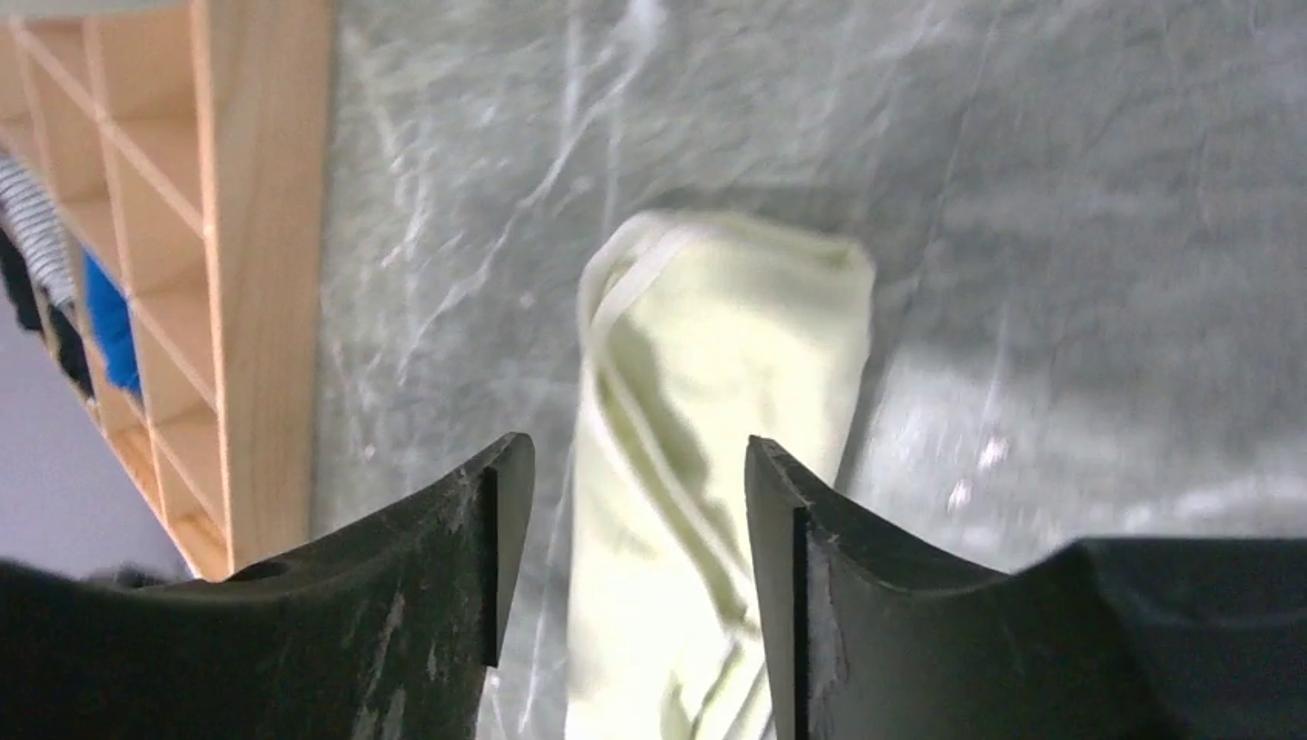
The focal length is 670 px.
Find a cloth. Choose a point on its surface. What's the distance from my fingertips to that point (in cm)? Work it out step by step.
Where the fingertips would meet: at (639, 451), depth: about 14.9 cm
Cloth: at (107, 304), depth: about 43.3 cm
Forward = object depth - fingertip depth = 43.3 - 14.9 = 28.4 cm
Right of the fingertips: about -36.0 cm
Down from the fingertips: about -5.9 cm
Straight-line distance = sqrt(forward^2 + right^2 + down^2) = sqrt(28.4^2 + (-36.0)^2 + (-5.9)^2) = 46.2 cm
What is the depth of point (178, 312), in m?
0.395
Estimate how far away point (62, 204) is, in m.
0.430
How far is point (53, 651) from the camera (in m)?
0.037
